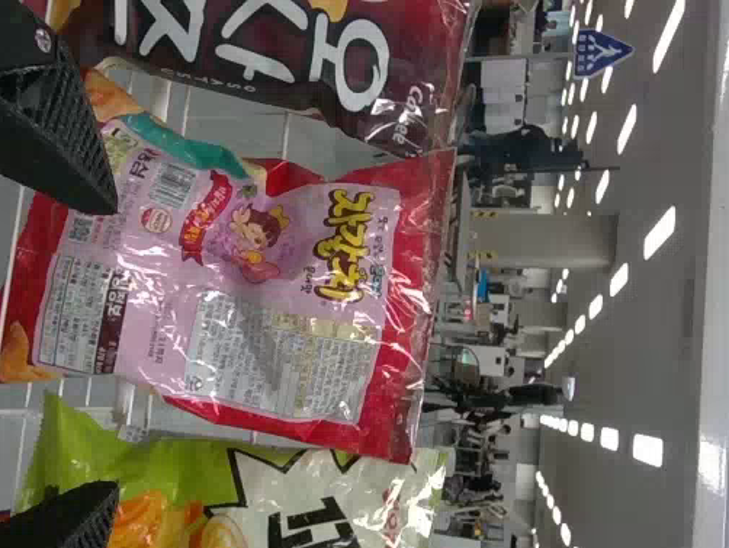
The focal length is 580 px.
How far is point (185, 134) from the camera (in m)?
0.34
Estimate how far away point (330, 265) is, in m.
0.30
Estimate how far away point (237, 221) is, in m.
0.31
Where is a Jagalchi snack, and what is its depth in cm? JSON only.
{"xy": [256, 289], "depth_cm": 30.0}
